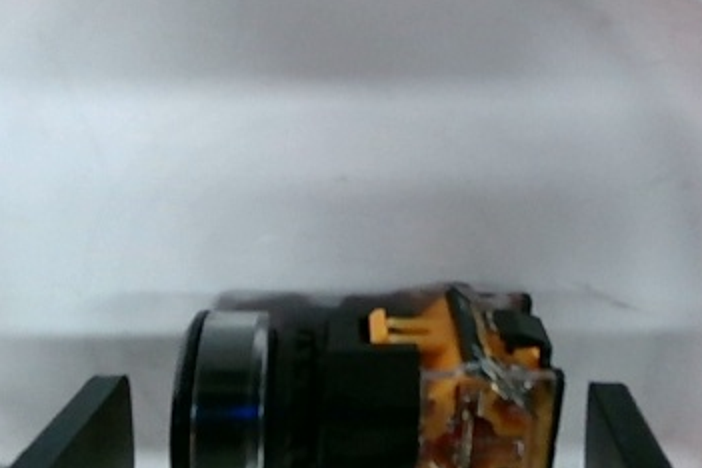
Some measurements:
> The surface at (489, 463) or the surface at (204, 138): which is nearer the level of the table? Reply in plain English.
Of the surface at (489, 463) and the surface at (204, 138), the surface at (204, 138) is lower.
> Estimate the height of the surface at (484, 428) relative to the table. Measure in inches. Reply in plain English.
Relative to the table, the height of the surface at (484, 428) is 1.1 in.
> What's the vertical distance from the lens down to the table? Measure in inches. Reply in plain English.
The camera is 5.5 in above the table.
